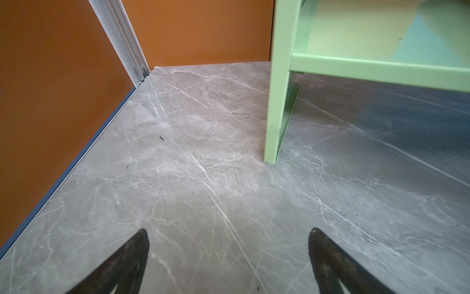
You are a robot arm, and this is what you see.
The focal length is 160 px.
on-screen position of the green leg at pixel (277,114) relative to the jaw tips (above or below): Above.
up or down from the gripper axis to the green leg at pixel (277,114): Up.
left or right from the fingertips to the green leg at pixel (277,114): Right.
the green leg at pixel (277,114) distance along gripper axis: 7.1 centimetres.
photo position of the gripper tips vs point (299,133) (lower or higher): Lower.
